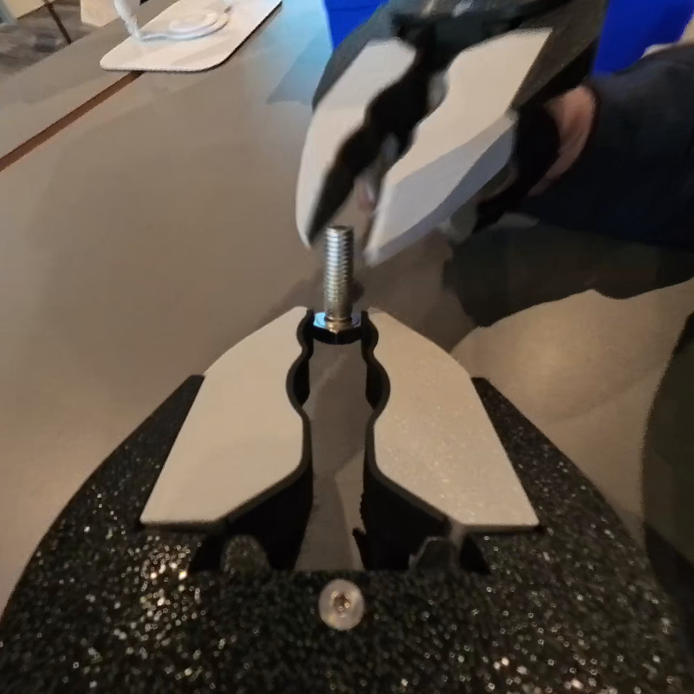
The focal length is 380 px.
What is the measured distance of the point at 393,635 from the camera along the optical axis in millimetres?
48

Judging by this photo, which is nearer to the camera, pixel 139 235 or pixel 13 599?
pixel 13 599

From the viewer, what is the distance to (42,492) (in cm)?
17.6

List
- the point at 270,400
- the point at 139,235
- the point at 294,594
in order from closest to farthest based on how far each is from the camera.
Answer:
the point at 294,594 → the point at 270,400 → the point at 139,235

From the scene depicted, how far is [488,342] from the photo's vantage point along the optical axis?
0.202 metres

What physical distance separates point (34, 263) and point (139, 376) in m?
0.144

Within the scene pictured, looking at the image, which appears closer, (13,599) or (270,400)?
(13,599)

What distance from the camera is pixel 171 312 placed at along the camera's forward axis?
0.754ft

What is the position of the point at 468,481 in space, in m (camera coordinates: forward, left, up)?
(0.071, -0.022, -0.025)

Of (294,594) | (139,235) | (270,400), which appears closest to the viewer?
(294,594)

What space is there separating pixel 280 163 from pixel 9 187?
239mm

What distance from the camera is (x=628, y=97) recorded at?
19.1 cm

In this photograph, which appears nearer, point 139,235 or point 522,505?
point 522,505

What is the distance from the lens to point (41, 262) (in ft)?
0.866

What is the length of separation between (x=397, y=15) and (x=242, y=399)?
6.30 inches

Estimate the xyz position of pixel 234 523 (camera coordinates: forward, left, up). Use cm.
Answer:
(6.4, 1.9, -2.9)

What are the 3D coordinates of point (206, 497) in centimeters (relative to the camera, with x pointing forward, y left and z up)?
(6.7, 2.5, -2.6)

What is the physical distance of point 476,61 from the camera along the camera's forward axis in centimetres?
12.3

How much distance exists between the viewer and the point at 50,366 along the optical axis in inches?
8.47

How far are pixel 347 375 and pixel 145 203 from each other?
22.4 centimetres

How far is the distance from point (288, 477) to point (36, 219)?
0.347 meters

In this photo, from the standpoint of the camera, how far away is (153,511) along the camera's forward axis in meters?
0.064

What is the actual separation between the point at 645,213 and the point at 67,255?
14.66 inches
